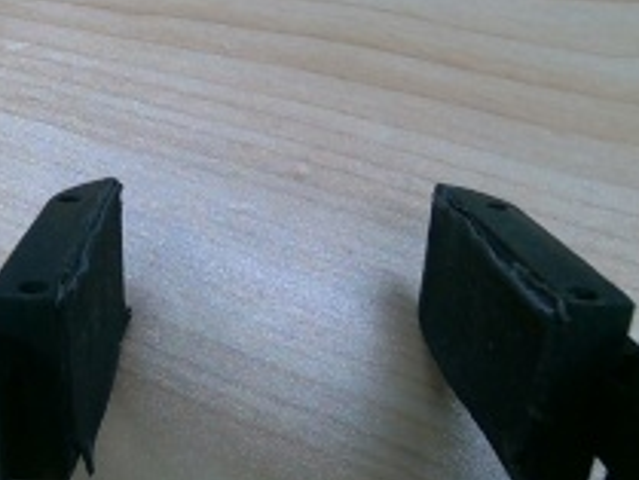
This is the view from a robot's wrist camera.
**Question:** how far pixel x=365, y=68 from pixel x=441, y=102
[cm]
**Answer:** Close to 1.6 centimeters.

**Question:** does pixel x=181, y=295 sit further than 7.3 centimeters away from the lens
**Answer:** Yes

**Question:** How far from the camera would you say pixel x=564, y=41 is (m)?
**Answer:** 0.146 meters from the camera.

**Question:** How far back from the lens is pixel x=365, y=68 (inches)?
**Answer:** Pixel x=365, y=68 sits about 5.3 inches away.

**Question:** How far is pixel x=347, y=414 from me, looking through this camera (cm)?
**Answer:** The depth is 10.3 centimeters.

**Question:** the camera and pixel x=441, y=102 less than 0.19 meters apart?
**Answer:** Yes

